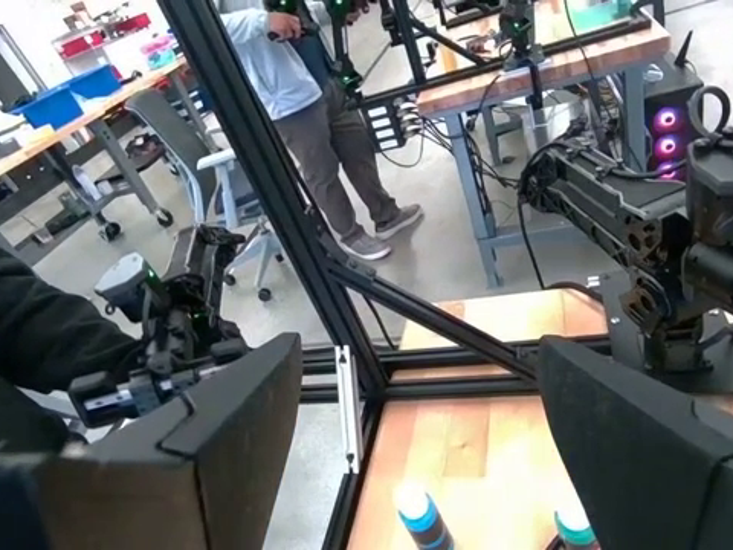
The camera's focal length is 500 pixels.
(1) Depth to the spot at column 720, row 295, please. [inches]
Solution: 15.3 in.
(2) Looking at this photo, what's the depth of the spot at column 665, row 43? [inches]
Solution: 53.8 in.
(3) Is the spot at column 84, row 349 more in the foreground than the spot at column 118, row 86? (yes/no)
Solution: Yes.
(4) From this vantage point, how far off is the spot at column 669, row 286? [inches]
Solution: 17.7 in.
(5) Depth estimate for the spot at column 35, row 320, please. [inches]
Solution: 20.0 in.
(6) Report the depth value at the spot at column 669, row 147. [inches]
Solution: 75.9 in.
